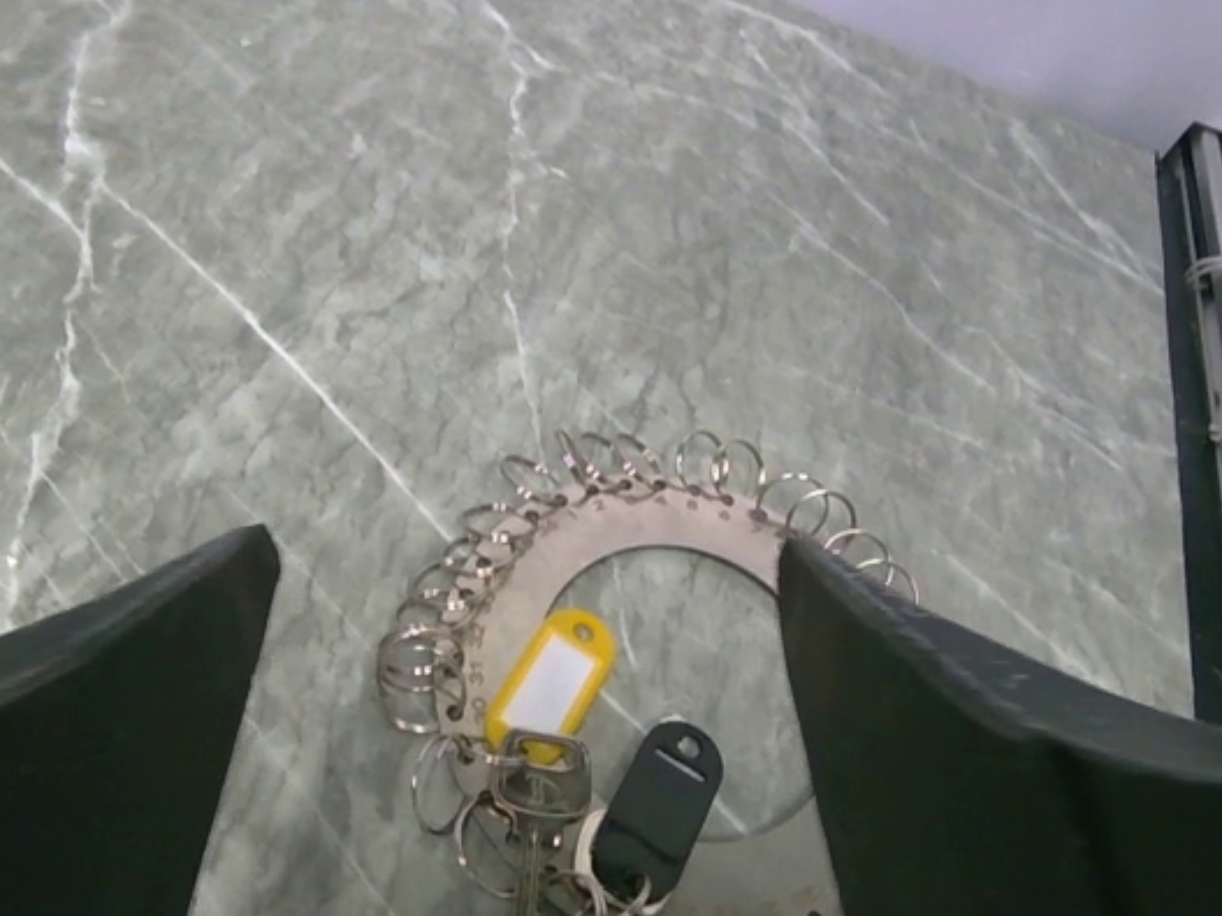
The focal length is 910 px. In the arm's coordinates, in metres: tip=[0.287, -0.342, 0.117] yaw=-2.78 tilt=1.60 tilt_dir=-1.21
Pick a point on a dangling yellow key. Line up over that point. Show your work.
Dangling yellow key: at (553, 685)
Going straight down, the gripper lands at: (458, 783)
Offset right in the picture ≈ 0.023 m
Offset up in the picture ≈ 0.027 m
Picture right, in the arm's axes = (cos(yaw), sin(yaw)) = (cos(-2.78), sin(-2.78)) = (-0.935, -0.354)
Picture up, in the arm's axes = (-sin(yaw), cos(yaw)) = (0.354, -0.935)
Move = offset right × picture right + offset up × picture up = 0.023 × (-0.935, -0.354) + 0.027 × (0.354, -0.935) = (-0.012, -0.033) m
Goal = tip + move = (0.287, -0.342) + (-0.012, -0.033) = (0.275, -0.375) m
Distance to move = √((-0.012)² + (-0.033)²) = 0.035 m
Lined up to begin with (within 0.02 m)? 0.035 ≥ 0.02, so no
